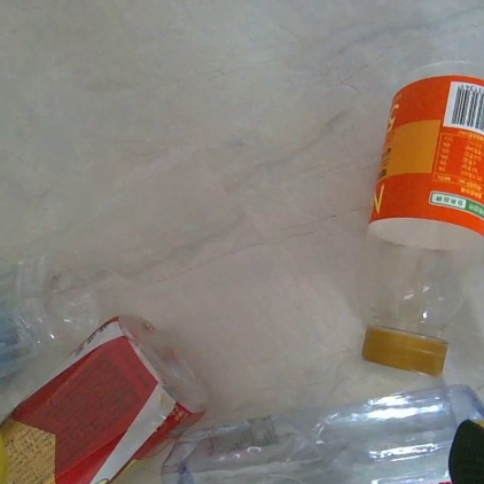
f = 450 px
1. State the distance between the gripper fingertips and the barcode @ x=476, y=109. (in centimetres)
21.2
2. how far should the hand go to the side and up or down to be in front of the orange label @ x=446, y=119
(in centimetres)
right: 10.9, then up: 4.5
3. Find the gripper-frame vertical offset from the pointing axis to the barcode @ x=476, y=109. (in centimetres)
up: 4.9
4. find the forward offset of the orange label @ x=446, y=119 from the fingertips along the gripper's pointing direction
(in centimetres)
16.3
